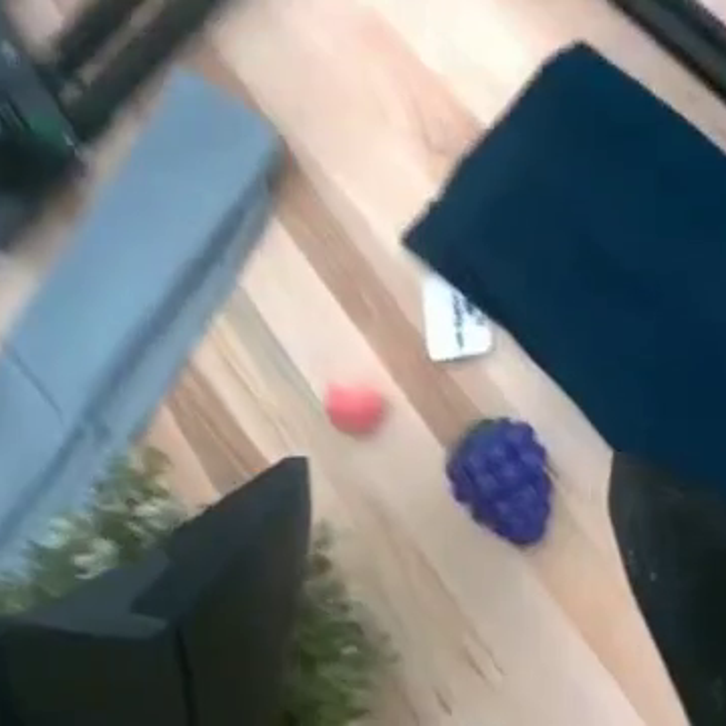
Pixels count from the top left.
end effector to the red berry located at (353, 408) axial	0.232 m
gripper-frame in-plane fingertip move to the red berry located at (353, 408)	left 0.036 m, then down 0.091 m
